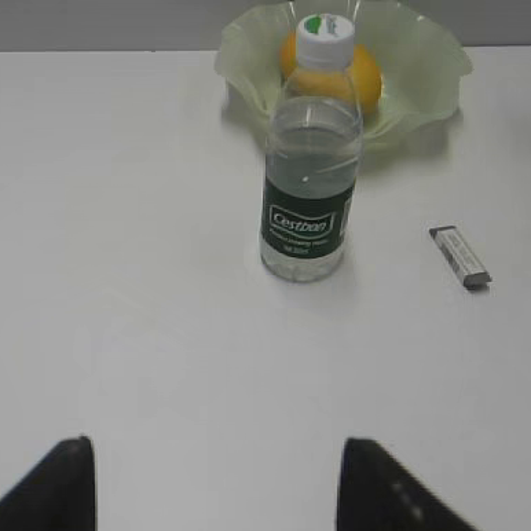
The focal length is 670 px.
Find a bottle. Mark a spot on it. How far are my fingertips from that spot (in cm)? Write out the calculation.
Where the fingertips would meet: pixel (214, 507), depth: about 12.0 cm
Bottle: pixel (314, 141), depth: about 39.3 cm
Ahead = object depth - fingertip depth = 39.3 - 12.0 = 27.3 cm
Right of the fingertips: about 6.4 cm
Down from the fingertips: about -13.2 cm
Total distance = sqrt(ahead^2 + right^2 + down^2) = sqrt(27.3^2 + 6.4^2 + (-13.2)^2) = 31.0 cm
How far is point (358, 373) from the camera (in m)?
0.423
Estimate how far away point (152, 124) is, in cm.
60.3
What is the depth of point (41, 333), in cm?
44.6
